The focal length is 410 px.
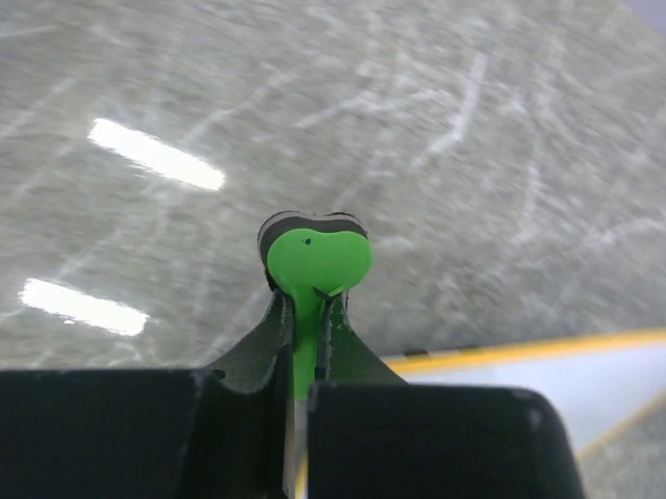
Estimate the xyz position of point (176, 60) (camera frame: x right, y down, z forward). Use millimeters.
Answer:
(-132, -163, 344)

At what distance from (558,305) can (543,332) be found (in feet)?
0.128

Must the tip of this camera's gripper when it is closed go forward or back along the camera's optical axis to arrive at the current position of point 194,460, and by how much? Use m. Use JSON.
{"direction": "back", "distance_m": 0.113}

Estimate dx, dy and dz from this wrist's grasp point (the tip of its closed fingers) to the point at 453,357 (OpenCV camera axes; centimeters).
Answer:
(7.3, 4.0, 7.4)

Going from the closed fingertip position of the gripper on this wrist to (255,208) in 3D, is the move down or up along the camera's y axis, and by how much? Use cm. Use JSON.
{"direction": "up", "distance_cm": 5.8}

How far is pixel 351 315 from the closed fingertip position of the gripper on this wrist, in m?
0.270

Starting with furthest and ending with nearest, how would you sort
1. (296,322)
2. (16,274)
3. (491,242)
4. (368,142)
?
(491,242) → (368,142) → (16,274) → (296,322)

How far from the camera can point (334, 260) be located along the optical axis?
5.21 inches

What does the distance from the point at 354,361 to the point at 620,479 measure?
69.3cm

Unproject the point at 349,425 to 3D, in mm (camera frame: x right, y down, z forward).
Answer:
(1, 14, 32)

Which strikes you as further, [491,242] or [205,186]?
[491,242]

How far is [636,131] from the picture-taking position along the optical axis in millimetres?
526

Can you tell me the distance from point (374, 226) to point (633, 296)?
0.401 metres

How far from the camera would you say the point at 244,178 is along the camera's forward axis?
1.211 feet

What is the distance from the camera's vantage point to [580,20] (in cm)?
48.2

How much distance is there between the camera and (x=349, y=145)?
1.311 feet

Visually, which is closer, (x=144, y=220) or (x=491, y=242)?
(x=144, y=220)

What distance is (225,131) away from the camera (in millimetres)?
361

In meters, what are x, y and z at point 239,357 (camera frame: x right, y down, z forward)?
(-0.019, 0.022, 0.087)

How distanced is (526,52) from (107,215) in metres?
0.470

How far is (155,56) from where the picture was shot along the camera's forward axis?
0.338m

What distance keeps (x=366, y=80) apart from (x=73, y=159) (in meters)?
0.271

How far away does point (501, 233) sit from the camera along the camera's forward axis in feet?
1.534

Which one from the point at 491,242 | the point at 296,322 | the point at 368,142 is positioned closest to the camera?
the point at 296,322

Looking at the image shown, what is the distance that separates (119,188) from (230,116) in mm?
113

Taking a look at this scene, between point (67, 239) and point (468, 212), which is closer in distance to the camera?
point (67, 239)

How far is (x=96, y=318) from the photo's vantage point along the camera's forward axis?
1.110 feet
